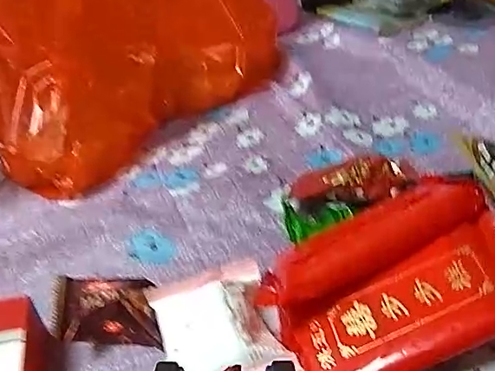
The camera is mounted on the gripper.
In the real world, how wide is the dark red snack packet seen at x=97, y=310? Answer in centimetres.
Probably around 3.2 centimeters.
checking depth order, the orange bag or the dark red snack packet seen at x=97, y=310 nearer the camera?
Looks like the dark red snack packet.
